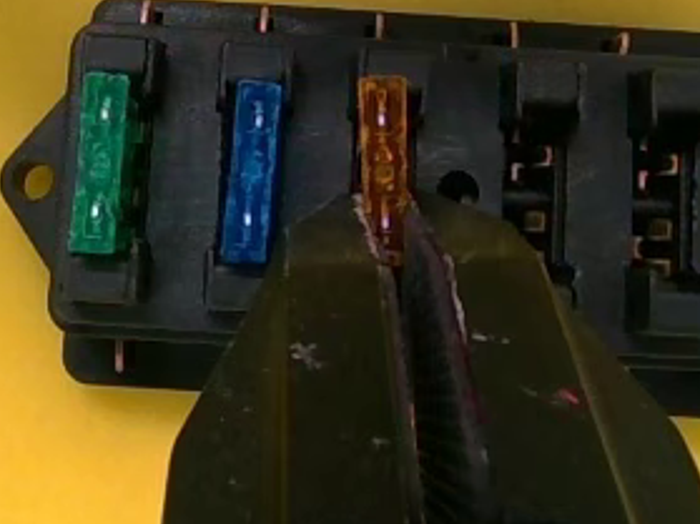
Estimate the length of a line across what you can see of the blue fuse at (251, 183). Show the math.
Physical size ≈ 2.2 cm
Edge pixels: (243, 261), (263, 82)
Apparent size = √((263 - 243)² + (261 - 82)²) = 180 px
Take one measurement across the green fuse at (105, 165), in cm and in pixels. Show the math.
Physical size ≈ 2.1 cm
Edge pixels: (98, 253), (113, 73)
Apparent size = √((113 - 98)² + (253 - 73)²) = 181 px
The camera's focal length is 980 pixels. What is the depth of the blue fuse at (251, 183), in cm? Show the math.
Distance = focal length × physical size / apparent size = 980 × 2.2 / 180 = 12.0 cm
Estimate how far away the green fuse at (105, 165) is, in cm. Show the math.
Distance = focal length × physical size / apparent size = 980 × 2.1 / 181 = 11.4 cm
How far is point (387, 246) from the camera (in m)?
0.092
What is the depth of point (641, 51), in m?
0.134
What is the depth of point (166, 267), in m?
0.119
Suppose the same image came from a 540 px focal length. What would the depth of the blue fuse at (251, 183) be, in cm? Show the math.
Distance = focal length × physical size / apparent size = 540 × 2.2 / 180 = 6.6 cm
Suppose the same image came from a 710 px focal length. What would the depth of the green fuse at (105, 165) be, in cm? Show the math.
Distance = focal length × physical size / apparent size = 710 × 2.1 / 181 = 8.2 cm
